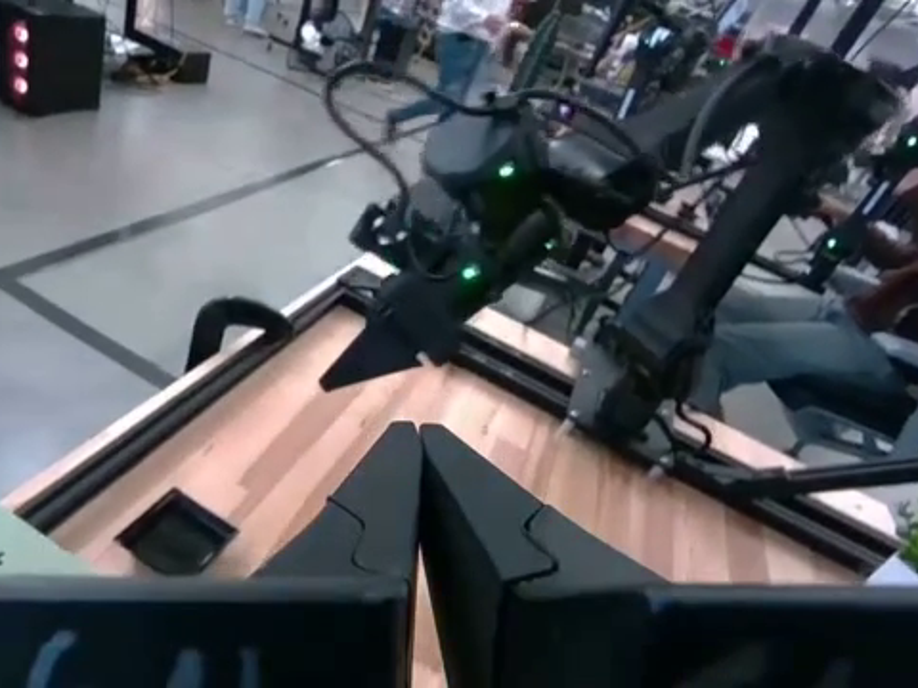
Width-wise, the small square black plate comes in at 56 mm.
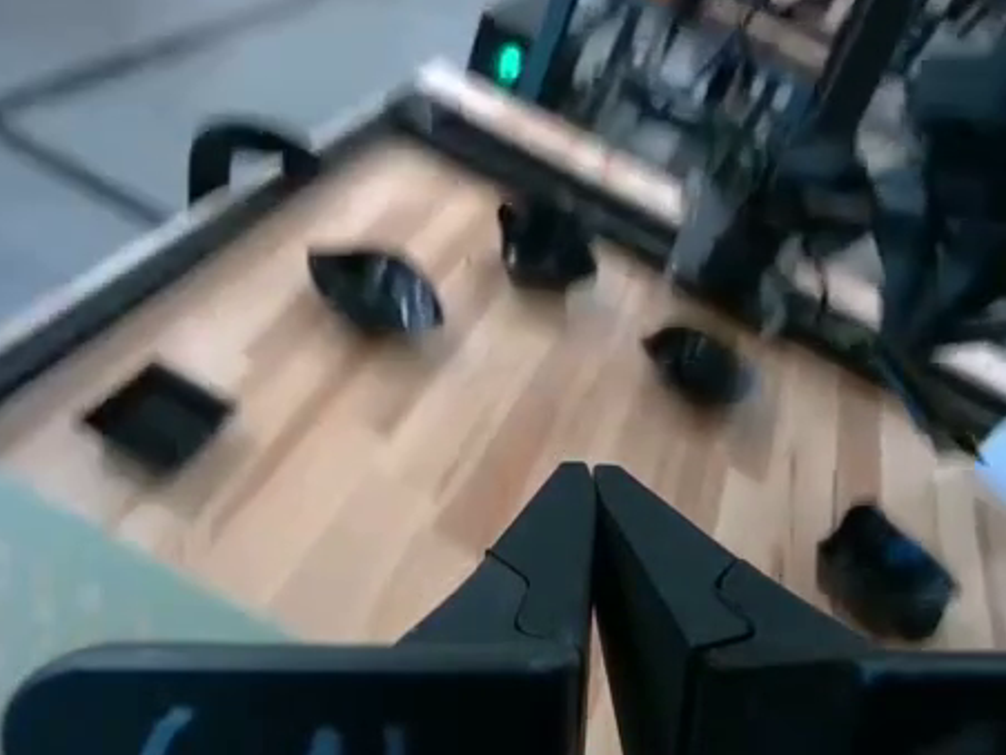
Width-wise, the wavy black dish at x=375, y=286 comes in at 83 mm.
